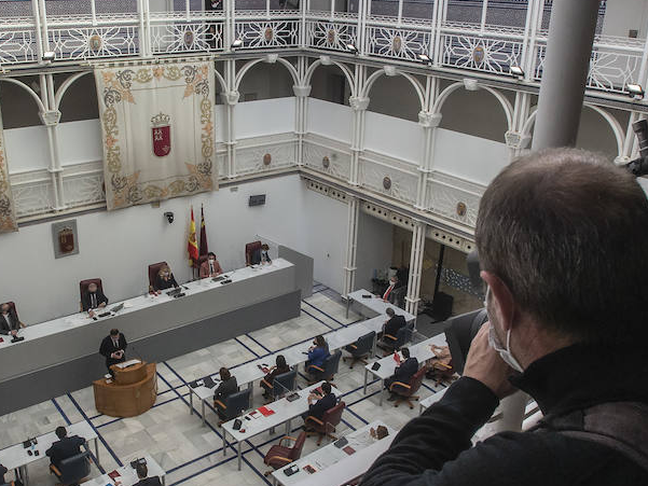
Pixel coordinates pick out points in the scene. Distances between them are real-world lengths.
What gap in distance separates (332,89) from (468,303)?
6.56 meters

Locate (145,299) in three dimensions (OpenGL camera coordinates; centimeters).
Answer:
(-334, -104, -1297)

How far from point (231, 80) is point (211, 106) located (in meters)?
1.03

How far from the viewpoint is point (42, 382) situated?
11.6 meters

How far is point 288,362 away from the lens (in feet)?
40.1

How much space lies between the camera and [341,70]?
58.6 ft

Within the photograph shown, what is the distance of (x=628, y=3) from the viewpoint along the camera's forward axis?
1341 centimetres

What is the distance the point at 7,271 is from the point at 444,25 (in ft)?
31.2

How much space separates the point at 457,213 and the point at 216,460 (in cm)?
667

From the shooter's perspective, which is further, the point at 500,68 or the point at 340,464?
the point at 500,68

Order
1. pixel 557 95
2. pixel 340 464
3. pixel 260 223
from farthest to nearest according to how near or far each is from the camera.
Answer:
pixel 260 223 > pixel 340 464 > pixel 557 95

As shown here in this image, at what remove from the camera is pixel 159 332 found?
13.0m

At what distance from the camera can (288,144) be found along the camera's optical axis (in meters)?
17.2

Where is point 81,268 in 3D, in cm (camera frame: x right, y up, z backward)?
(-502, -53, -1436)

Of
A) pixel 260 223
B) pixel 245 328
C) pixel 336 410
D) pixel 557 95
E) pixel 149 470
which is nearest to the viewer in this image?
pixel 557 95

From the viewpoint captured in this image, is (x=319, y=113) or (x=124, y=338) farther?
(x=319, y=113)

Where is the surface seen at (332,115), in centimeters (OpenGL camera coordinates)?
(16, 293, -1646)

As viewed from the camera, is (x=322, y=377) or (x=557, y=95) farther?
(x=322, y=377)

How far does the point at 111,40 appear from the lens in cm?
1346

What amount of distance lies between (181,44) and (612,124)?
8351 millimetres

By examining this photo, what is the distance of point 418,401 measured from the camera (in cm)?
1194

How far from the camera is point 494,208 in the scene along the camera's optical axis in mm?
1356

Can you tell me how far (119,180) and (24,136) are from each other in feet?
6.56
